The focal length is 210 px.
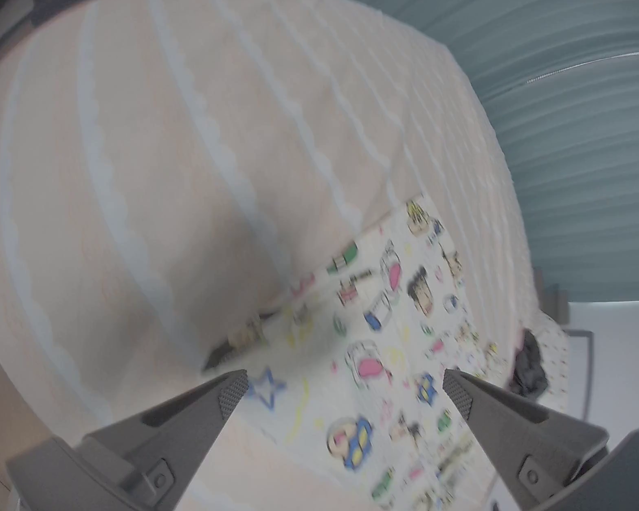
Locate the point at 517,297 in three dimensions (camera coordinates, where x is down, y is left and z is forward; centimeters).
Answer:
(14.5, -72.7, 56.5)

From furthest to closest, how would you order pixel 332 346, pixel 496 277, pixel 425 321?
pixel 496 277 → pixel 425 321 → pixel 332 346

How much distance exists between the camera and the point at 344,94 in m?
0.211

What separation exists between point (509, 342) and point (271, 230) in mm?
777

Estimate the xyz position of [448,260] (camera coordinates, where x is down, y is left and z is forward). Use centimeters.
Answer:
(0.6, -18.0, 26.4)

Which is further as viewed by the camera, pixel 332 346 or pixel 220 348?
pixel 332 346

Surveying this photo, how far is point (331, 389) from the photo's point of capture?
123 mm

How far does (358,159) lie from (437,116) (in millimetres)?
304

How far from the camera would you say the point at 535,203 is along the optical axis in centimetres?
89.2

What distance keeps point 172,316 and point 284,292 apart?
0.073 m

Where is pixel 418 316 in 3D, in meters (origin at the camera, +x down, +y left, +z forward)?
(0.072, -0.117, 0.226)

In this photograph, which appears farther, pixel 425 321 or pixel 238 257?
pixel 425 321

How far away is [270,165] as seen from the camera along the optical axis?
0.508 feet

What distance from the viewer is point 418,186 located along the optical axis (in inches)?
10.17

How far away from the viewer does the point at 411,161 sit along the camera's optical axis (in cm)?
25.9

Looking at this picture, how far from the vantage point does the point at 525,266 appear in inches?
28.78

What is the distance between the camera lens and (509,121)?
0.760 metres

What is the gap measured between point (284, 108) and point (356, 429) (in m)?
0.267

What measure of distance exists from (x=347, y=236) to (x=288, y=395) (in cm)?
13.0

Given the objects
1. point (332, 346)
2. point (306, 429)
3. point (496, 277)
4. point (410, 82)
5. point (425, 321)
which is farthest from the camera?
point (496, 277)

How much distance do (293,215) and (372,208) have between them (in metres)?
0.086

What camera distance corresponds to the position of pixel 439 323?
247mm

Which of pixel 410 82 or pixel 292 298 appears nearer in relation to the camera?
pixel 292 298
